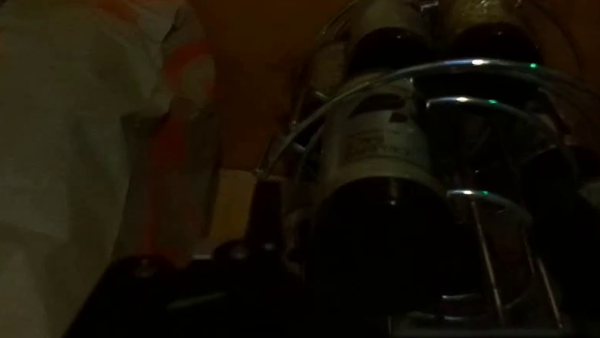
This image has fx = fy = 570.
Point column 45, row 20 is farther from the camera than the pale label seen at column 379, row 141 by 104 millimeters.
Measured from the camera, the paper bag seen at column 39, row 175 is 205 millimeters away.
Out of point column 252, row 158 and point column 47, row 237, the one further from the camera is point column 252, row 158.
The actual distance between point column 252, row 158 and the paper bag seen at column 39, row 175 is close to 265 millimeters.
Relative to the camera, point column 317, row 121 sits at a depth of 229 millimeters.
